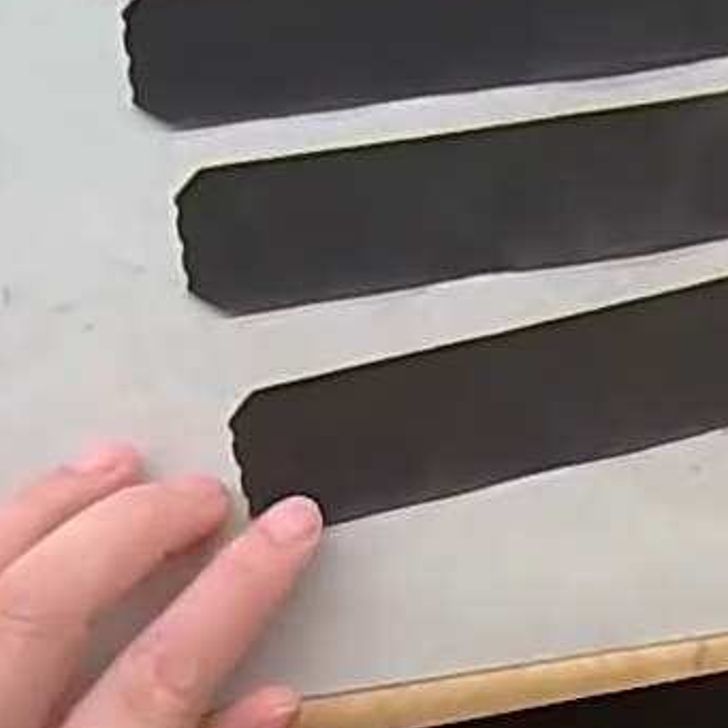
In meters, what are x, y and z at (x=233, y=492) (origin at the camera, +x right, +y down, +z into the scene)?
(-0.028, 0.028, 0.289)

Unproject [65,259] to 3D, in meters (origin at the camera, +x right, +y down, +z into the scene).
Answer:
(-0.064, -0.023, 0.299)

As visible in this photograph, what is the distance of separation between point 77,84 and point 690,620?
7.03 inches

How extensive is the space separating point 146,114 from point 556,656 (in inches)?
5.87

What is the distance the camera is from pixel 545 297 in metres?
0.29

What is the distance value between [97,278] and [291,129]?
0.05m

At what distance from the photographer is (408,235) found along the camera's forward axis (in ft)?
0.95

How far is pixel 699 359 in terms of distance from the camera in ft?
0.93

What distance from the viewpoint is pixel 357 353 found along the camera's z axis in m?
0.29

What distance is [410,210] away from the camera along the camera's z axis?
0.29m

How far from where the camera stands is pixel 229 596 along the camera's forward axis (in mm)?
265

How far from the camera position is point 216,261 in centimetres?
29.6

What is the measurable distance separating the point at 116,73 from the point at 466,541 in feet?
0.42

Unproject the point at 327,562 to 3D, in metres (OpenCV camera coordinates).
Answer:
(-0.007, 0.043, 0.284)

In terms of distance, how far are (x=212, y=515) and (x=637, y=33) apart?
142mm

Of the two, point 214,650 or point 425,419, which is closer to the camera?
point 214,650

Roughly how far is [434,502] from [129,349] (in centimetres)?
7.4

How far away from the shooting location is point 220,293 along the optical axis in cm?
29.5

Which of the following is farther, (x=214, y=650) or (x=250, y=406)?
(x=250, y=406)

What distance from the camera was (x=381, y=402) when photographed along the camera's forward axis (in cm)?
28.9
